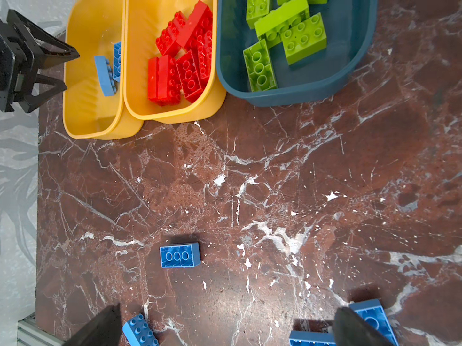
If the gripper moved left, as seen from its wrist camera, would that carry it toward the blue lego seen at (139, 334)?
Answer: yes
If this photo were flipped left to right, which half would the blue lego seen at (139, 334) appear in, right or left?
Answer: right
